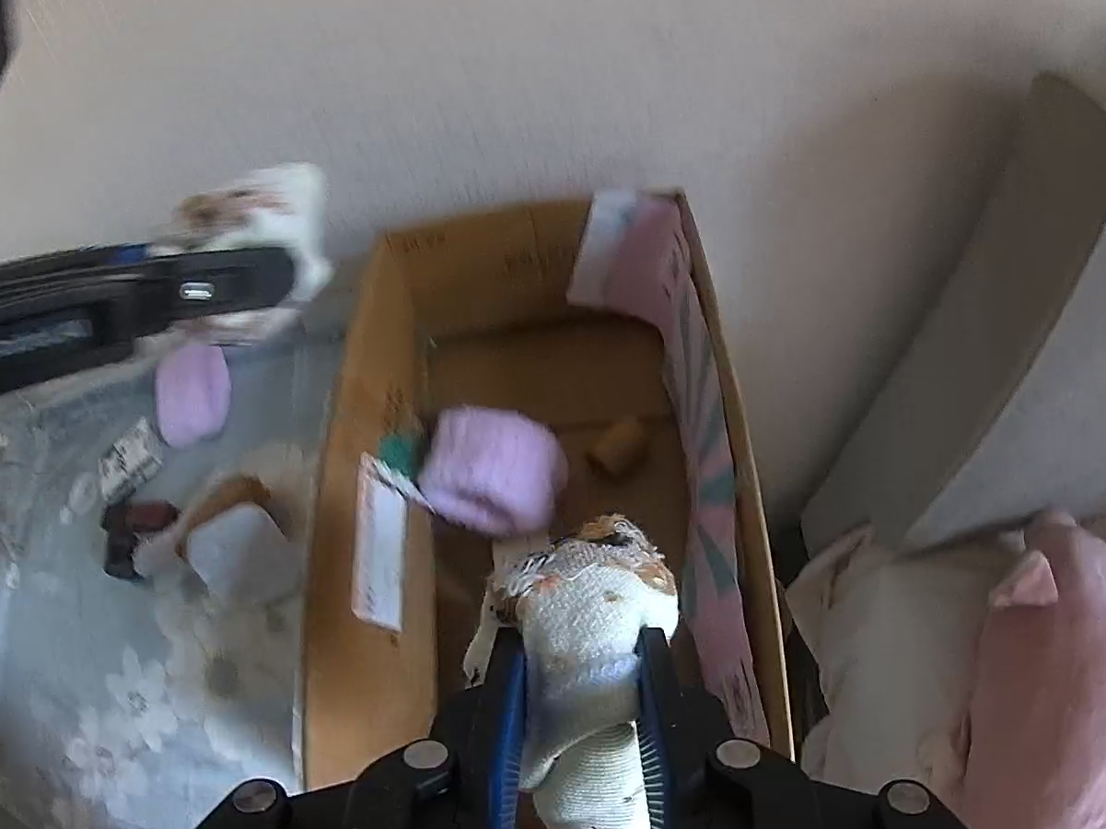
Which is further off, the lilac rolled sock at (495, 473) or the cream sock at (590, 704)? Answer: The lilac rolled sock.
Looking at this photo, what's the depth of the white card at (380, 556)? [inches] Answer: 9.5 inches.
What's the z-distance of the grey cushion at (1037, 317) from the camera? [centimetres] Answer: 23.3 centimetres.
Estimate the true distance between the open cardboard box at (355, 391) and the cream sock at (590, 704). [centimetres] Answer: 19.1 centimetres.
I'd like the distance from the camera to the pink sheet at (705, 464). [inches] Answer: 9.4 inches.
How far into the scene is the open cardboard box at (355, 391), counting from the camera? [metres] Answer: 0.242 metres.
